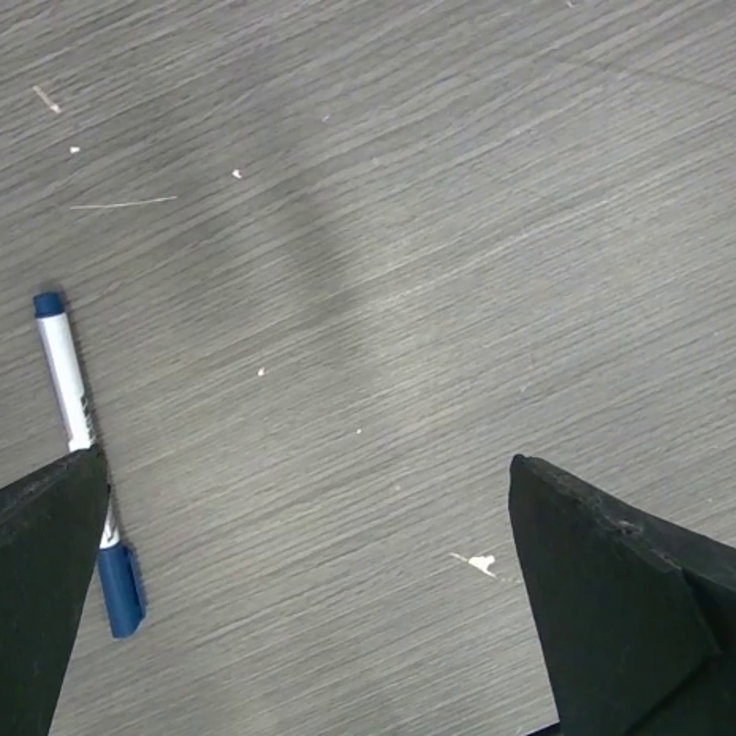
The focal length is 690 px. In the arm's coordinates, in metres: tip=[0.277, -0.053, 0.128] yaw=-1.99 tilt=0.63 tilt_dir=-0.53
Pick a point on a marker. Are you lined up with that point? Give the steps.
Marker: at (119, 576)
Going straight down, the gripper lands at: (285, 357)
Offset right in the picture ≈ -0.068 m
Offset up in the picture ≈ -0.088 m
Picture right, in the arm's axes = (cos(yaw), sin(yaw)) = (cos(-1.99), sin(-1.99)) = (-0.407, -0.913)
Picture up, in the arm's axes = (-sin(yaw), cos(yaw)) = (0.913, -0.407)
Move = offset right · picture right + offset up · picture up = -0.068 · (-0.407, -0.913) + (-0.088) · (0.913, -0.407) = (-0.053, 0.098) m
New position = tip + move = (0.277, -0.053) + (-0.053, 0.098) = (0.224, 0.045) m
Length of the move = √((-0.053)² + 0.098²) = 0.111 m
Lined up (within 0.02 m)? 0.111 ≥ 0.02, so no
